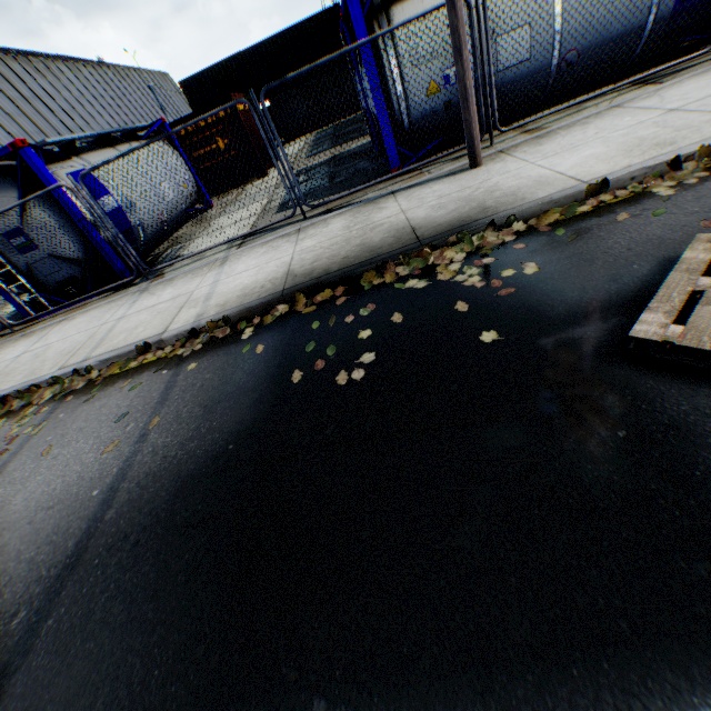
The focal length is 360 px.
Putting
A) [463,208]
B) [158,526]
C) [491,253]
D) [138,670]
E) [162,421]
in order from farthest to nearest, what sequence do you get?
1. [463,208]
2. [491,253]
3. [162,421]
4. [158,526]
5. [138,670]

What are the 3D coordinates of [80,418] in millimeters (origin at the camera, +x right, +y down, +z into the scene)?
(-3326, 759, 4301)

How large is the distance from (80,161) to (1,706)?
32.6 ft

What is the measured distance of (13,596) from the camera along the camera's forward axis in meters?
2.53

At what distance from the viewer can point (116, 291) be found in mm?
8102

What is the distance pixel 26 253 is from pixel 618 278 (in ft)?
34.8

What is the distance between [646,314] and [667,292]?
10.8 inches

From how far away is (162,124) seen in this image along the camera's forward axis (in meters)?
12.0

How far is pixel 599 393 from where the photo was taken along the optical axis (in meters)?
2.16

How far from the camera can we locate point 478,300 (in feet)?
11.0

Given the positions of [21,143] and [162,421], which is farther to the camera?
[21,143]

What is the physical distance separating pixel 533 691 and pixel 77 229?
995cm

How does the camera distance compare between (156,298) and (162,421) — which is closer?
(162,421)

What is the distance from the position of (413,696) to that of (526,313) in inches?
102

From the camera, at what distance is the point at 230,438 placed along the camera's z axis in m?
3.04

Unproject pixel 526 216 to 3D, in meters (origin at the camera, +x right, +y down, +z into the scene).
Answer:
(1.97, -1.61, 4.11)

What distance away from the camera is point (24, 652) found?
216 centimetres

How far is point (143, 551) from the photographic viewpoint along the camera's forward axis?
2.43m

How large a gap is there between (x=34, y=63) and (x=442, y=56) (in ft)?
122

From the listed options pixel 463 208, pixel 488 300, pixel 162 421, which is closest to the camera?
pixel 488 300

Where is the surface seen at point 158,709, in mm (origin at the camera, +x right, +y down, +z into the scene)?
(-937, 1681, 1688)

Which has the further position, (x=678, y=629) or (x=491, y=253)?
(x=491, y=253)

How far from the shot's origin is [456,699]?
54.1 inches
